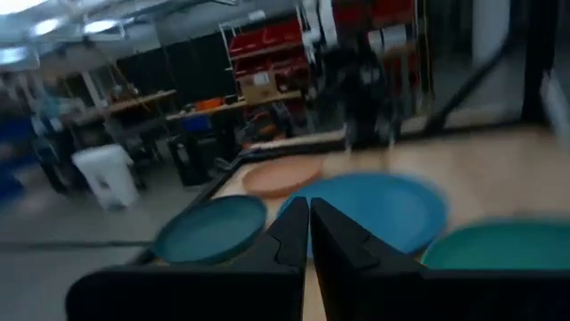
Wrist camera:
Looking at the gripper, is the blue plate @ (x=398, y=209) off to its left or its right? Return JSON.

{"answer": "right"}

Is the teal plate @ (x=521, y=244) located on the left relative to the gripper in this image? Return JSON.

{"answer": false}

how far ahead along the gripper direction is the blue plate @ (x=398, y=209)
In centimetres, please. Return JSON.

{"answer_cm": 32.5}

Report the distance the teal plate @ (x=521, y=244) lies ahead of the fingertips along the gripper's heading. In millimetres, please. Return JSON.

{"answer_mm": 189}

